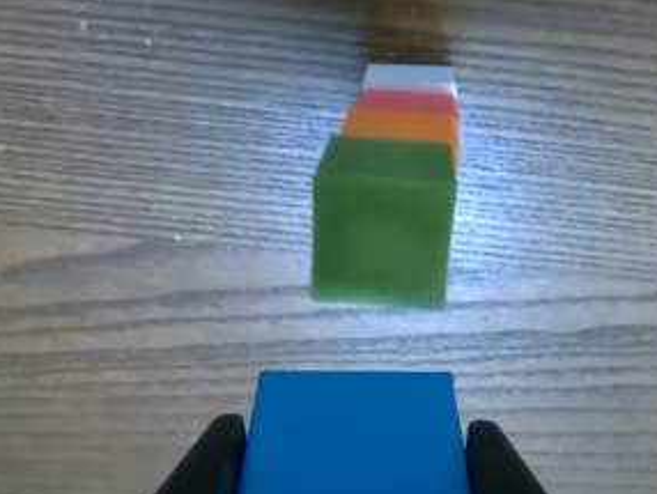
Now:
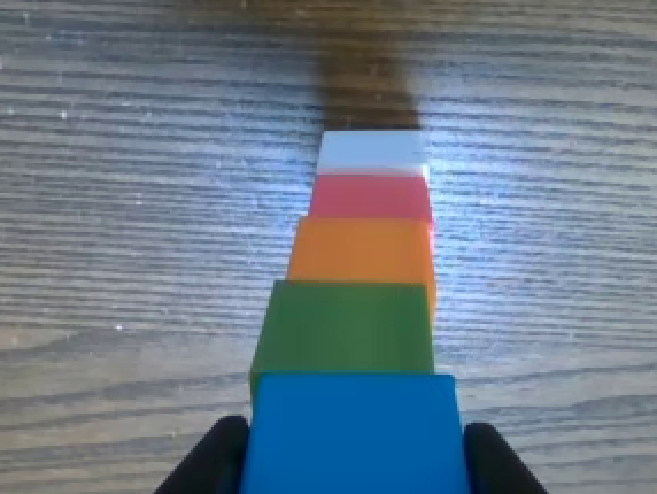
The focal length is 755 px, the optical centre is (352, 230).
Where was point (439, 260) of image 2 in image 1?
[462, 187]
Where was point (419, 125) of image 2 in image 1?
[450, 62]
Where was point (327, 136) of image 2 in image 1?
[370, 69]
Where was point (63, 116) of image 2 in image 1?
[147, 42]
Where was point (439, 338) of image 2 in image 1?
[459, 262]
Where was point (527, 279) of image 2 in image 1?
[538, 208]
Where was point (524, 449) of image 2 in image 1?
[533, 373]
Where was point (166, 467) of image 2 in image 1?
[209, 374]
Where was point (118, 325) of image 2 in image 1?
[177, 235]
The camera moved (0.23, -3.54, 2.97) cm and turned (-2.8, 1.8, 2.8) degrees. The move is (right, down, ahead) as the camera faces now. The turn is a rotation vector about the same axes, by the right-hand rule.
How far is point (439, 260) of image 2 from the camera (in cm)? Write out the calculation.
In image 1: (462, 187)
Lens distortion: small
With the camera's turn undone = (462, 187) rotated by (2.8, -1.8, -2.8) degrees = (435, 145)
Shift in y = 145 - 260 = -115 px
Pixels from centre = 145 - 230 = -85 px
Depth = (focal length · move down - pixels from centre · move ahead) / shift = (755 · (-3.54) - (-85) · 2.97) / (-115) = (-2672.7 - (-252.45)) / (-115) = -2420.25 / (-115) = 21.0 cm
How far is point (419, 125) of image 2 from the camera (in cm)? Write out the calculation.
In image 1: (450, 62)
Lens distortion: small
With the camera's turn undone = (450, 62) rotated by (2.8, -1.8, -2.8) degrees = (418, 19)
Shift in y = 19 - 125 = -106 px
Pixels from centre = 19 - 230 = -211 px
Depth = (focal length · move down - pixels from centre · move ahead) / shift = (755 · (-3.54) - (-211) · 2.97) / (-106) = (-2672.7 - (-626.67)) / (-106) = -2046.03 / (-106) = 19.3 cm
